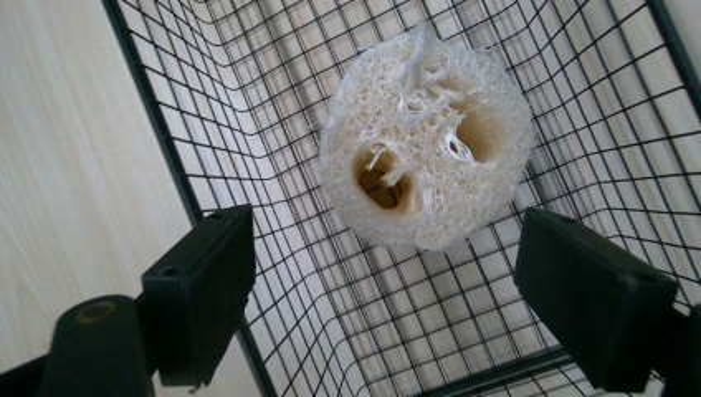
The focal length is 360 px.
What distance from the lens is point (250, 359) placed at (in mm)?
111

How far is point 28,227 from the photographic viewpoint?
0.214m

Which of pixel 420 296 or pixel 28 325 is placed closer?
pixel 420 296

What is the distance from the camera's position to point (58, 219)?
21.2 centimetres

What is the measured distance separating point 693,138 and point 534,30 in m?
0.086

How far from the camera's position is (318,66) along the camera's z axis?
0.187 m

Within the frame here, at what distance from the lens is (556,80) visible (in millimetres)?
169

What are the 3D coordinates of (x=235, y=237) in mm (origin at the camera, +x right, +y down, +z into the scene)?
(-27, 9, 84)

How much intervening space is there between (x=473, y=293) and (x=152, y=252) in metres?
0.176

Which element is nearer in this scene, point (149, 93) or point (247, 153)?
point (149, 93)

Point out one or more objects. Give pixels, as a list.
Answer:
- loofah (425,141)
- basket (215,106)

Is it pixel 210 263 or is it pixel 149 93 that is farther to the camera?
pixel 149 93

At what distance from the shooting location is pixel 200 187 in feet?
0.650

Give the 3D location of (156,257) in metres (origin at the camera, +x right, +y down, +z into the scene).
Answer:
(-0.110, 0.034, 0.203)

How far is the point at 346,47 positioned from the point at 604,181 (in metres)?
0.139

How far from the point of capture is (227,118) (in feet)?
0.628

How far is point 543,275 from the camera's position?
0.085 metres

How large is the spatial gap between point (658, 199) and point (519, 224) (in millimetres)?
62
